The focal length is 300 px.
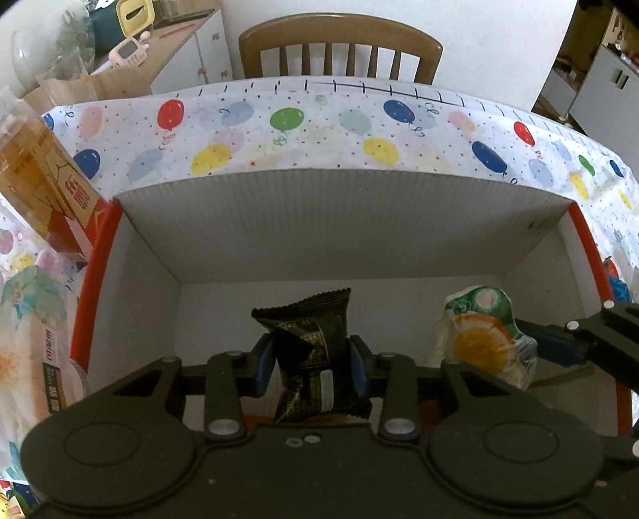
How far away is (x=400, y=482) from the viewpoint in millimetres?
44

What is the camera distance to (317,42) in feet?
1.67

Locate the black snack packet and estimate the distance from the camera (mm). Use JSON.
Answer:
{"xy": [315, 351], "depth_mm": 133}

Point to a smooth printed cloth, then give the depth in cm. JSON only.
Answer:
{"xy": [279, 131], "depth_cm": 29.7}

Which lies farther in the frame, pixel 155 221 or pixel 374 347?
pixel 374 347

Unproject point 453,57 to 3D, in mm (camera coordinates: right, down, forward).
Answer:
(498, -767, 771)

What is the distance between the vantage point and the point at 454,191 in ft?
0.45

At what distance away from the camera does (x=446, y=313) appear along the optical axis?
14.6 cm

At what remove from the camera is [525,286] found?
0.611 feet

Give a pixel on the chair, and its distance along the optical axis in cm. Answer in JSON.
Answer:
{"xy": [340, 30], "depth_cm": 48.0}

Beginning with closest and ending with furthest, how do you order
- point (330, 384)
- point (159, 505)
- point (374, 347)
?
point (159, 505) → point (330, 384) → point (374, 347)

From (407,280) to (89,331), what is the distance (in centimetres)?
20.4

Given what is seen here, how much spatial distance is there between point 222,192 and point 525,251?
20.9cm

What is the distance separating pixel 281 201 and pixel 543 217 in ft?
0.54

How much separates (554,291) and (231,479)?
0.21 metres

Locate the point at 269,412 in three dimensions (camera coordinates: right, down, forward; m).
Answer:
(-0.028, 0.089, 0.175)

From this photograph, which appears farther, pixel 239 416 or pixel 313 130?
pixel 313 130

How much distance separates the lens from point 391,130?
30.2 centimetres

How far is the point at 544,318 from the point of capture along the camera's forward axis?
6.38 inches

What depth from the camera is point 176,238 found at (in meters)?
0.16
